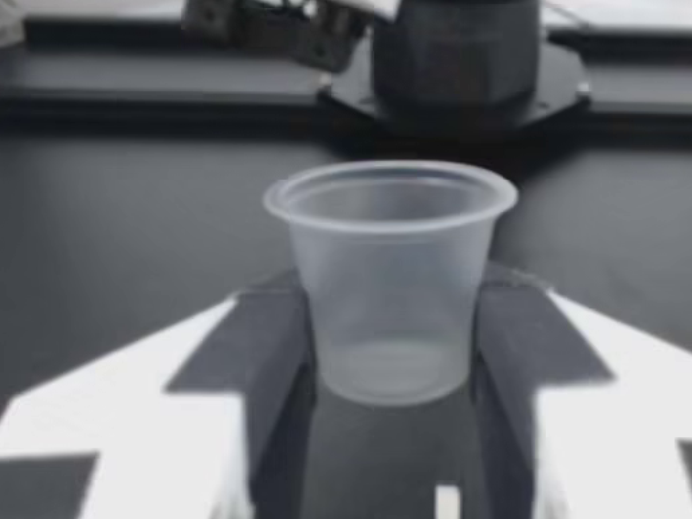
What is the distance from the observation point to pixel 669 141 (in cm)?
58.2

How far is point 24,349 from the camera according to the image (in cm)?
42.5

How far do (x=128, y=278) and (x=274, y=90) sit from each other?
0.263m

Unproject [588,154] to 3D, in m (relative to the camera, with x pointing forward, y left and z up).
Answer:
(0.571, -0.164, 0.071)

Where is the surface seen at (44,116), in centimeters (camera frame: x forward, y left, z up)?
(65.6, 22.6, 10.8)

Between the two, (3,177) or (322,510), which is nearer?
(322,510)

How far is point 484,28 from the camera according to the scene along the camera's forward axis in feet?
1.848

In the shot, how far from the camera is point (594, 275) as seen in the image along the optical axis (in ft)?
1.484

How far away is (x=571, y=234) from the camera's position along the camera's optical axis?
48.8cm

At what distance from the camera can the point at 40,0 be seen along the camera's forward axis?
34.06 inches

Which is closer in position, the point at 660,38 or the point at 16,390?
the point at 16,390

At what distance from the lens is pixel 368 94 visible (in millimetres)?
620

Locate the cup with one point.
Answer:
(390, 276)

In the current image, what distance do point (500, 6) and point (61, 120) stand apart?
0.334 meters

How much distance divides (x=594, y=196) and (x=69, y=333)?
314 millimetres

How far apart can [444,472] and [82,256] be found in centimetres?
25.4

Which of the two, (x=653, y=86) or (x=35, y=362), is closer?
(x=35, y=362)

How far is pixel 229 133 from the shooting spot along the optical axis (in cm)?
62.1
